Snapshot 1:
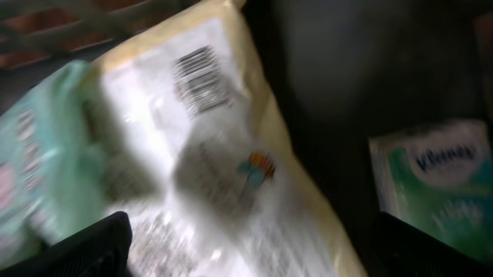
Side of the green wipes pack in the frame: right.
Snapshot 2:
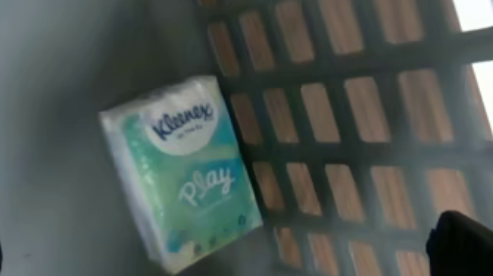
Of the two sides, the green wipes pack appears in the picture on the left.
